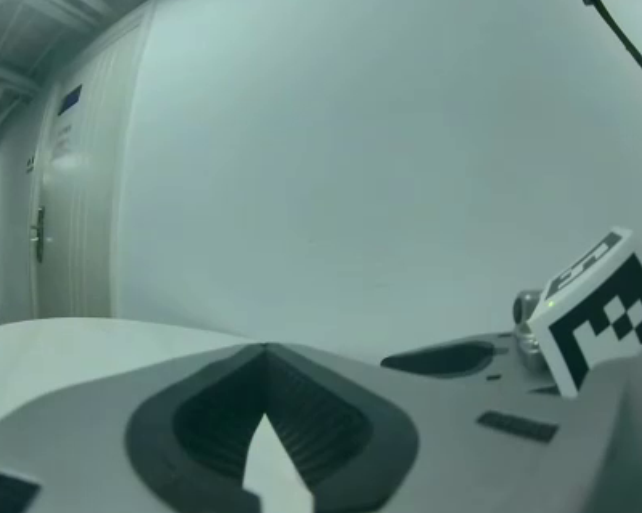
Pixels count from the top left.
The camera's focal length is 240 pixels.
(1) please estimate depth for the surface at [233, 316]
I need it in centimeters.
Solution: 53.6
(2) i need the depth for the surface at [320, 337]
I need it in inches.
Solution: 19.8
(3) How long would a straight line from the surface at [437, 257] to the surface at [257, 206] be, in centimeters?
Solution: 37.0
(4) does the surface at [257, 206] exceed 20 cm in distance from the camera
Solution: yes
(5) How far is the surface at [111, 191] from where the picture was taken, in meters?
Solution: 0.578
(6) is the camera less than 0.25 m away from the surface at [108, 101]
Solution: no
